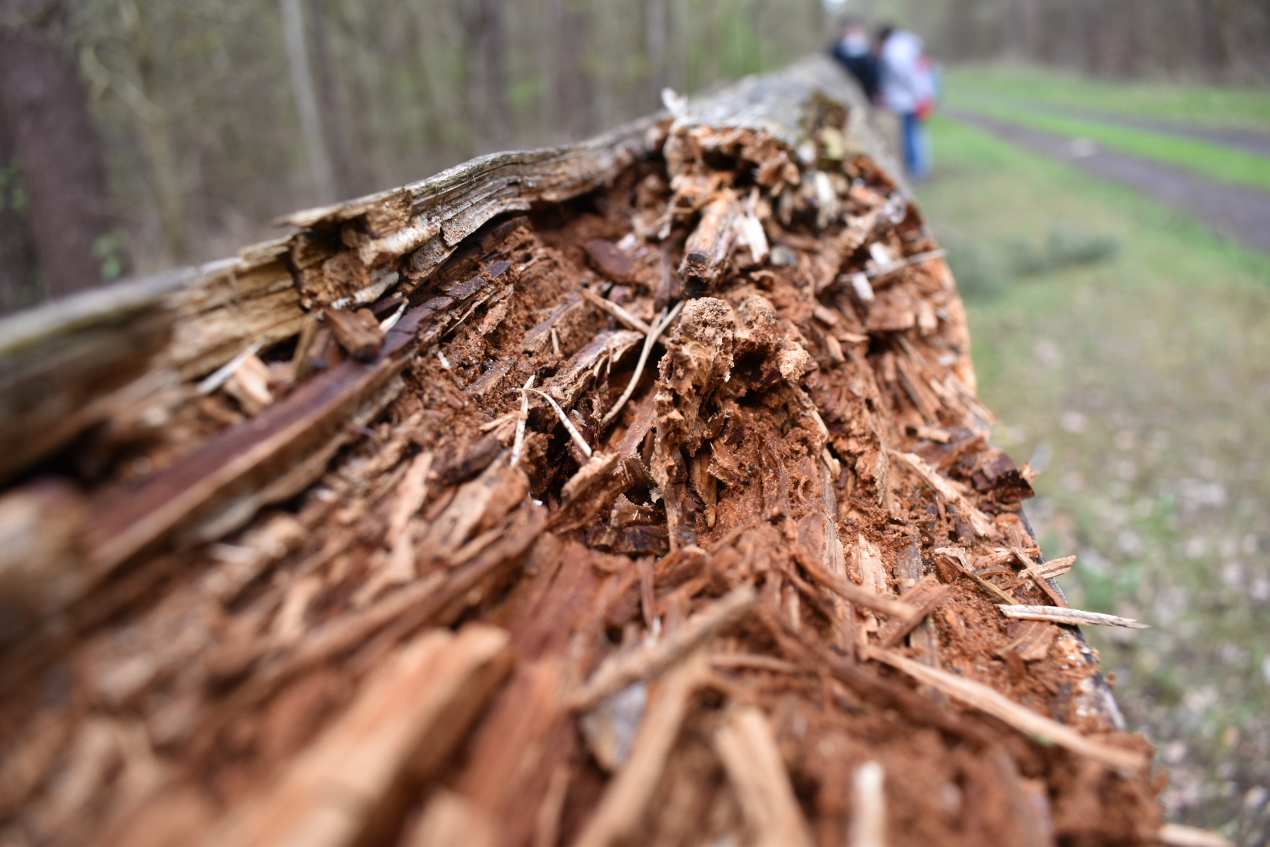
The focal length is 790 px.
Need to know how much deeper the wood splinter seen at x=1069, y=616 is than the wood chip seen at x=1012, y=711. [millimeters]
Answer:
50
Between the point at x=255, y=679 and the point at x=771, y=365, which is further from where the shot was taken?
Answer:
point at x=771, y=365
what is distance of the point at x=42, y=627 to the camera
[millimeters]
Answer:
204
